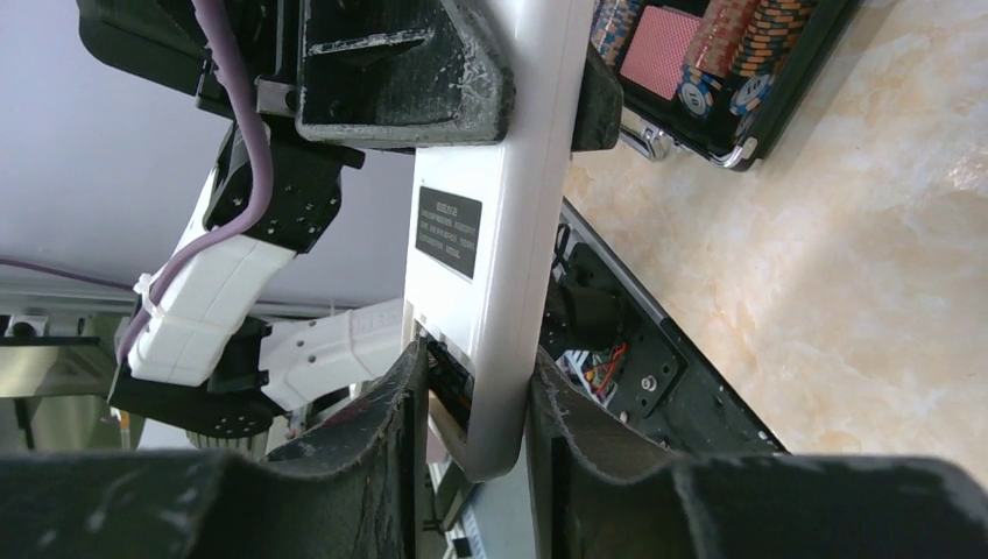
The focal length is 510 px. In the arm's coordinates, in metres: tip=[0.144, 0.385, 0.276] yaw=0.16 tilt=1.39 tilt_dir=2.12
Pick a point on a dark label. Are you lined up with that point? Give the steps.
Dark label: at (447, 232)
Spot straight below the gripper: (940, 382)
Offset right in the picture ≈ 0.029 m (measured in the arm's xy plane; from this camera angle, the point appears left of the landing spot)
Offset up in the picture ≈ 0.024 m
Picture right, in the arm's axes = (cos(yaw), sin(yaw)) = (cos(0.16), sin(0.16)) = (0.987, 0.159)
Picture up, in the arm's axes = (-sin(yaw), cos(yaw)) = (-0.159, 0.987)
Move = offset right · picture right + offset up · picture up = 0.029 · (0.987, 0.159) + 0.024 · (-0.159, 0.987) = (0.025, 0.028) m
Goal = tip + move = (0.144, 0.385) + (0.025, 0.028) = (0.169, 0.413) m
Distance to move = √(0.025² + 0.028²) = 0.038 m
Lined up (within 0.02 m)? 0.038 ≥ 0.02, so no
